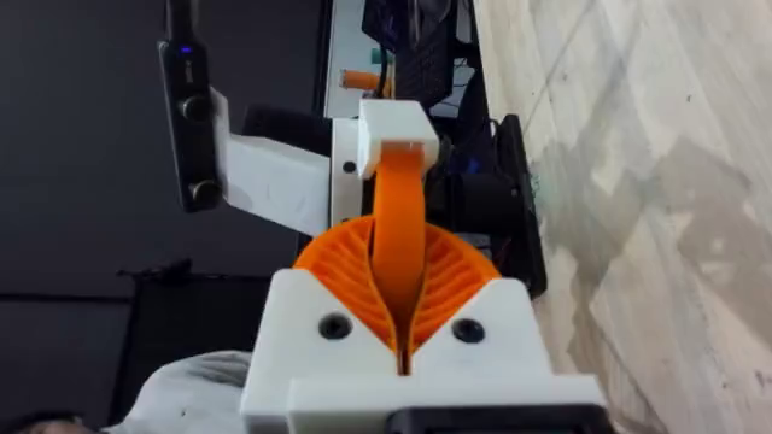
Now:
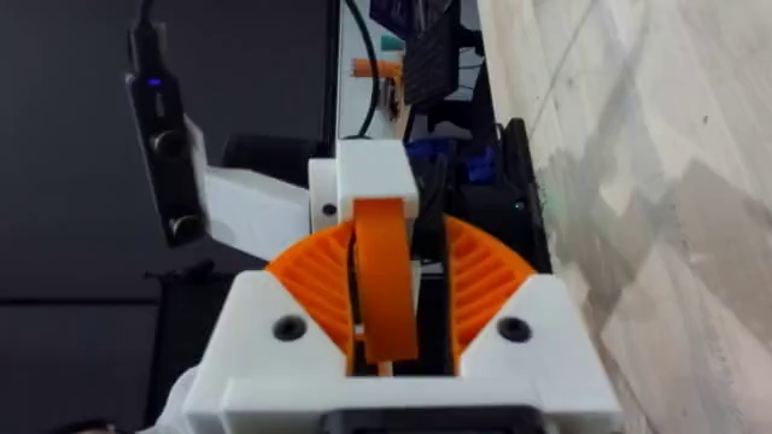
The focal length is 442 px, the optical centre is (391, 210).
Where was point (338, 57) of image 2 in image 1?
[327, 66]
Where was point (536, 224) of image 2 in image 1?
[528, 210]
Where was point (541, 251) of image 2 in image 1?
[532, 235]
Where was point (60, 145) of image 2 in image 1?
[39, 136]
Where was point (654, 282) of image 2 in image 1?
[640, 250]
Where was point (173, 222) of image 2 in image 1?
[192, 186]
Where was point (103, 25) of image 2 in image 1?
[91, 19]
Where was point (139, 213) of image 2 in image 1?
[117, 210]
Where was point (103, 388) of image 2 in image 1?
[67, 389]
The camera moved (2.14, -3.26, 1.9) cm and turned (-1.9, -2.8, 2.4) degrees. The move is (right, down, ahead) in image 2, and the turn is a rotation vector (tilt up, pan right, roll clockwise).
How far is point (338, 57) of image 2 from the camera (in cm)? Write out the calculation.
Match in image 1: (327, 66)
Lens distortion: small
Without the rotation = (327, 66) rotated by (1.9, 2.8, -2.4) degrees = (342, 53)
Shift in x = 342 - 338 = 4 px, too small to triangulate
Estimated depth: about 232.5 cm
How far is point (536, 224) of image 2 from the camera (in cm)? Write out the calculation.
Match in image 1: (528, 210)
Lens distortion: small
Without the rotation = (528, 210) rotated by (1.9, 2.8, -2.4) degrees = (552, 189)
Shift in y = 189 - 224 = -35 px
Pixels from centre = 189 - 210 = -21 px
Depth = (focal length * move down - pixels from centre * move ahead) / shift = (442 * (-3.26) - (-21) * 1.9) / (-35) = (-1440.92 - (-39.9)) / (-35) = -1401.02 / (-35) = 40.0 cm
